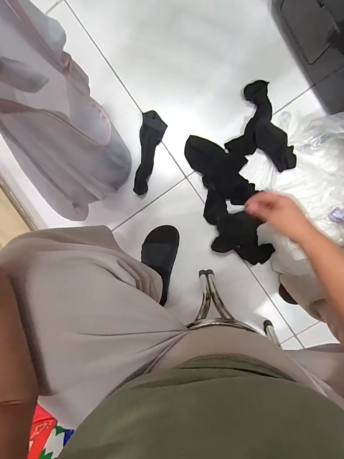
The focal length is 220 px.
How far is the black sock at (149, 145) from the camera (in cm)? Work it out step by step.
Opposite edges: (155, 111), (142, 197)
Actual size ≈ 24.9 cm
Size in pixels = sqrt((155 - 142)^2 + (197 - 111)^2) = 87 px
Distance = focal length * actual size / size in pixels = 220 * 24.9 / 87 = 63.0 cm
